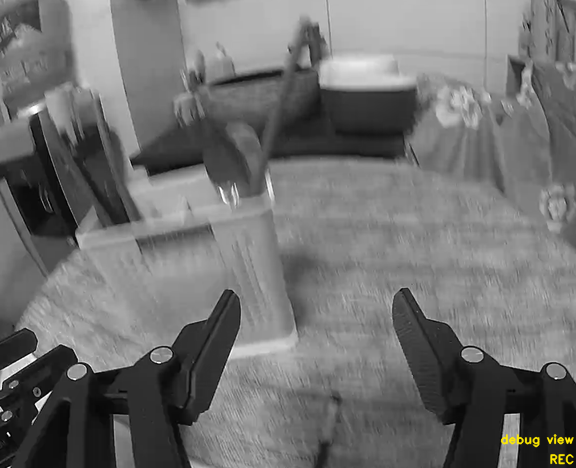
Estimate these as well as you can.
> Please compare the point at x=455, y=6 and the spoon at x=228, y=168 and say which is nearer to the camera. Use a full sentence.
Of the point at x=455, y=6 and the spoon at x=228, y=168, the lower depth value goes to the spoon at x=228, y=168.
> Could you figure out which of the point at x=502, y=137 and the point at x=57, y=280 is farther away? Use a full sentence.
For the point at x=502, y=137 versus the point at x=57, y=280, the deeper object is the point at x=502, y=137.
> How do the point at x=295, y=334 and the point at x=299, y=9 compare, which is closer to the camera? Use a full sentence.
Looking at the point at x=295, y=334 and the point at x=299, y=9, what sits nearer the lens is the point at x=295, y=334.
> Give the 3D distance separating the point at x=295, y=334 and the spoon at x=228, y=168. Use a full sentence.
The 3D distance between the point at x=295, y=334 and the spoon at x=228, y=168 comes to 160 millimeters.
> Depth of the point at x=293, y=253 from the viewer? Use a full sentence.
By my estimate, the point at x=293, y=253 is 378 millimeters from the camera.
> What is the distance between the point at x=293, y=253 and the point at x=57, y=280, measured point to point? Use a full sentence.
The Euclidean distance from the point at x=293, y=253 to the point at x=57, y=280 measures 385 millimeters.
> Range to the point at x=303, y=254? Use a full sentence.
Measured from the camera, the point at x=303, y=254 is 373 millimeters away.
